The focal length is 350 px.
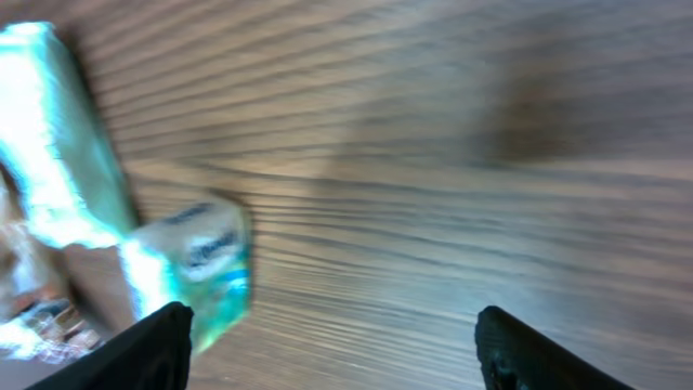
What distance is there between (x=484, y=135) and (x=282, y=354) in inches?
6.78

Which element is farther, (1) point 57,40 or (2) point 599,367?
(1) point 57,40

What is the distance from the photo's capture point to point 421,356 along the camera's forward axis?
0.563 feet

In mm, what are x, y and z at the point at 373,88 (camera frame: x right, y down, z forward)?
(11, -40, 132)

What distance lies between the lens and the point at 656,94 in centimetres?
10.2

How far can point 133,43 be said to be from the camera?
0.548ft

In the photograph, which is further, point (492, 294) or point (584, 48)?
point (492, 294)

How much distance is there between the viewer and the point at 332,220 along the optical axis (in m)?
0.161

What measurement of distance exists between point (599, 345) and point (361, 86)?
0.137 metres

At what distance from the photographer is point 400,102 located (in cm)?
13.0

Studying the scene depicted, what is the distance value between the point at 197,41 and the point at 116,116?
0.244 feet

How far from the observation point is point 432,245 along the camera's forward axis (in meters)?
0.147

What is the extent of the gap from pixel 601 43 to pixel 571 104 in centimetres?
1.8

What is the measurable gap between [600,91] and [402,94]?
0.062 m

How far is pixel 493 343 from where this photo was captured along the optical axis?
86 mm

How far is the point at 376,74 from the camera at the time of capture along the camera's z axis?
0.426ft

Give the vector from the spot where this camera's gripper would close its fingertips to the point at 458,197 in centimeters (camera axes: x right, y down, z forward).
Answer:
(4.5, -3.3, 4.1)

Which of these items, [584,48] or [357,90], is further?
[357,90]

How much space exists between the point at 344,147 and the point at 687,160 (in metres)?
0.111

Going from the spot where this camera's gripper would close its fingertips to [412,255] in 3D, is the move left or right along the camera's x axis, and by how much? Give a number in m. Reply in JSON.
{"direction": "right", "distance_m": 0.030}

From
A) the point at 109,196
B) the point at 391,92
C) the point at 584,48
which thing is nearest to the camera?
the point at 584,48

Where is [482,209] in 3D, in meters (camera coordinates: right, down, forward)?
(0.053, 0.006, 0.133)

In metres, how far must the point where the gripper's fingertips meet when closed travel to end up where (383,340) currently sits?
0.093

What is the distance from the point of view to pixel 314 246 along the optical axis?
0.171m

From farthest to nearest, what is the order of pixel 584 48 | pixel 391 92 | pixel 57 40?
pixel 57 40 > pixel 391 92 > pixel 584 48

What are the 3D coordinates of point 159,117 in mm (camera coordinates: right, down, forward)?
(-94, -39, 179)

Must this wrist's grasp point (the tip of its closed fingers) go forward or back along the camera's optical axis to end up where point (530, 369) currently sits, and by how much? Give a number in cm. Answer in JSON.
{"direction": "back", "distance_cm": 2.5}
